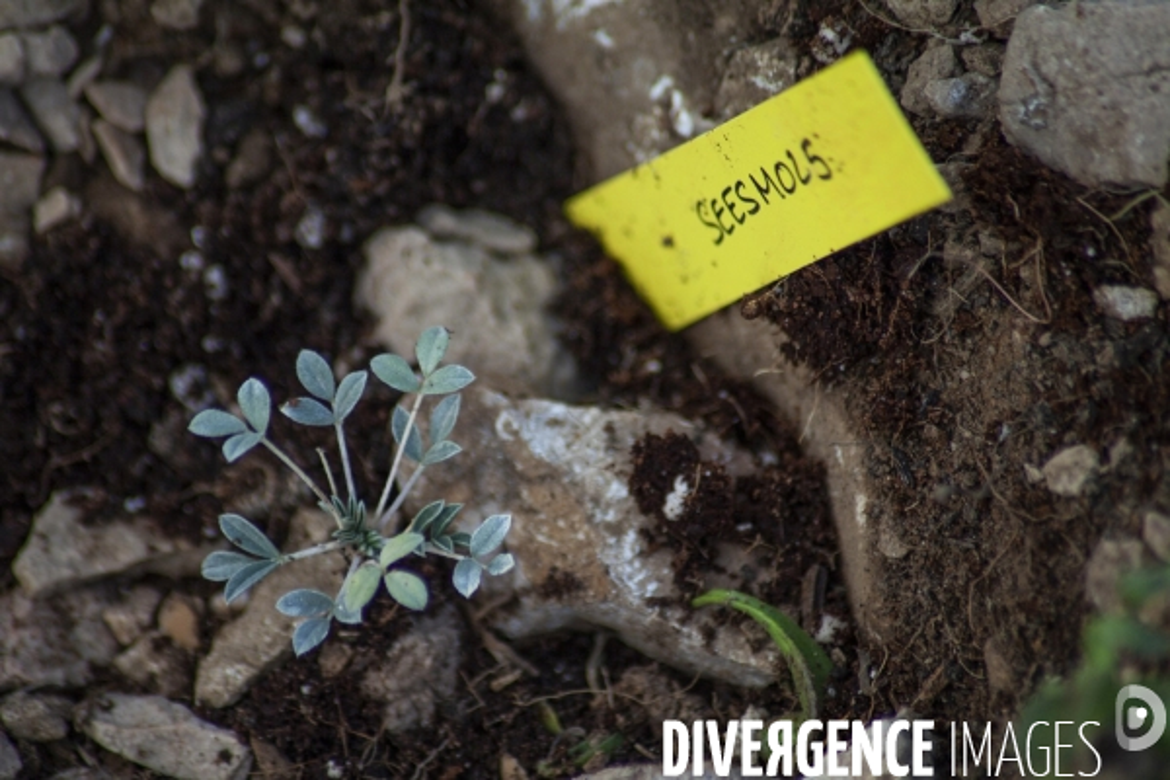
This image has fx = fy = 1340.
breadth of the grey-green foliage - 0.058 m.
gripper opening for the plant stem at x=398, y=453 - 0.001 m.
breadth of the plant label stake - 0.029 m.
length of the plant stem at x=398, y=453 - 0.021 m.
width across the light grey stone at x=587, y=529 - 0.051 m.
